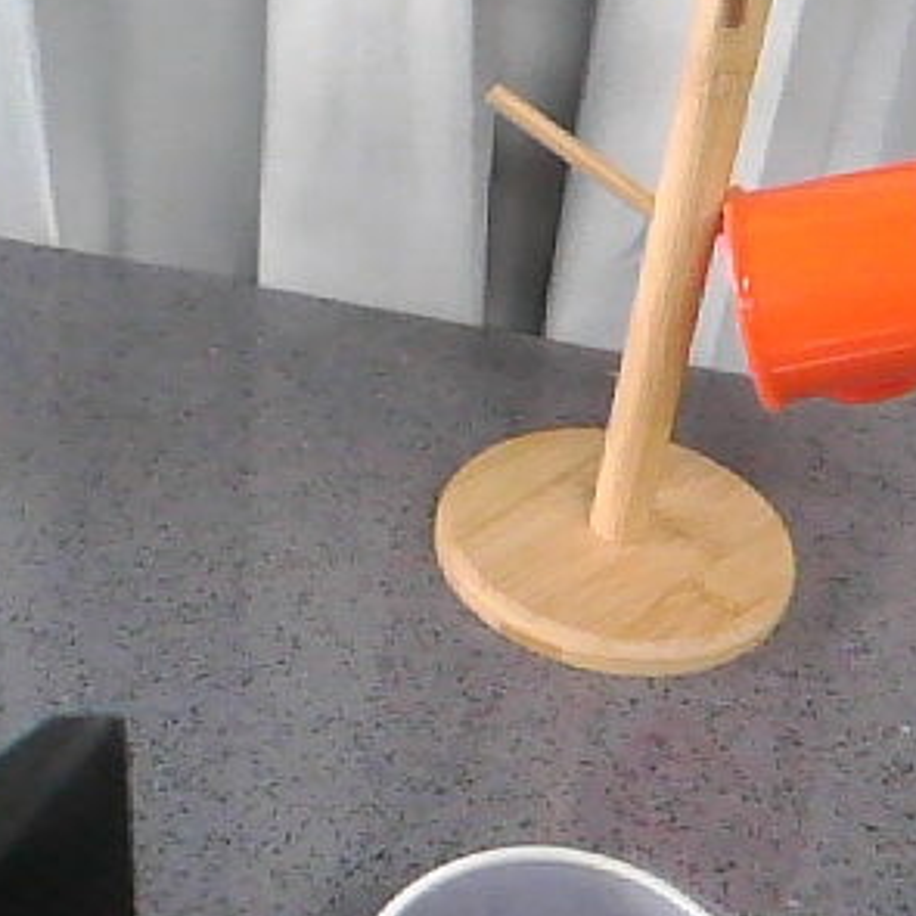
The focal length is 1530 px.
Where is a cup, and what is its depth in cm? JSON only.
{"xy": [855, 308], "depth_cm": 45.6}
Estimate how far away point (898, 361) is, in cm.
47.0
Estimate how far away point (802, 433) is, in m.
0.647
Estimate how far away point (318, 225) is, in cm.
67.3
